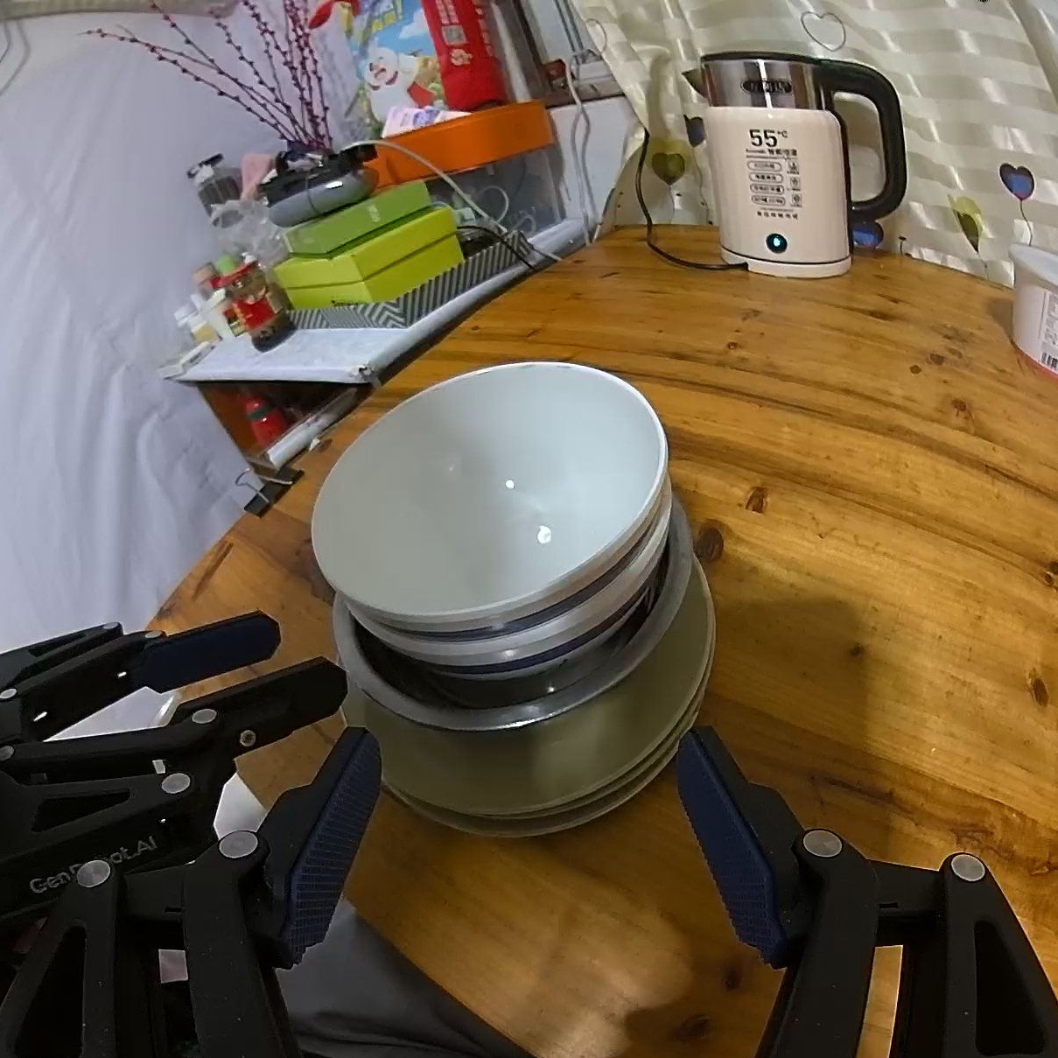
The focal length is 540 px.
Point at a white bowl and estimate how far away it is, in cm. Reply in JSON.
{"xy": [504, 483], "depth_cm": 20.6}
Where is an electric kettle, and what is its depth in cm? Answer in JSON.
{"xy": [761, 159], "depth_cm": 32.8}
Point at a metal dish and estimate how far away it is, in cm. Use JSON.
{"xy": [421, 709], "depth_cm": 15.2}
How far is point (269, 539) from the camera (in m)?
0.349
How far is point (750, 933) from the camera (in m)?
0.068
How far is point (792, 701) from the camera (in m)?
0.186
